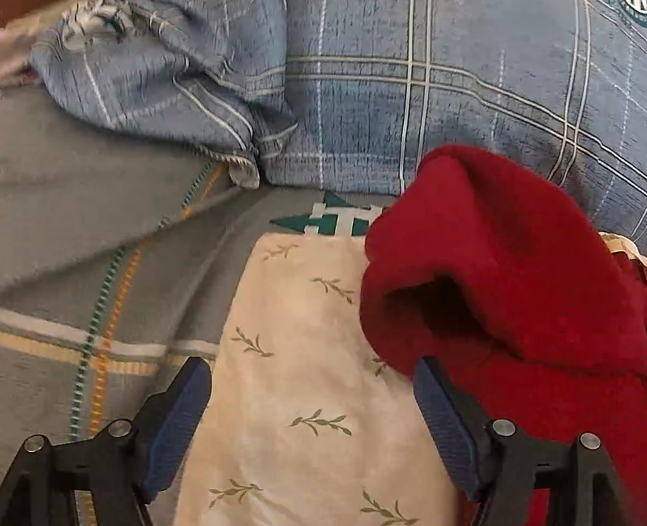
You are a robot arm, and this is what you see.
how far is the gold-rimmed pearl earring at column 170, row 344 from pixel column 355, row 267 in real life I can't see the gold-rimmed pearl earring here.
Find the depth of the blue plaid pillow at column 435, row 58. That's 0.212m.
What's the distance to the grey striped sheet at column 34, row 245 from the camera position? 0.107m.
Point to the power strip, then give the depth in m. I can't answer that: there isn't a power strip in the photo.
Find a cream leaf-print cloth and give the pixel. column 306, row 459
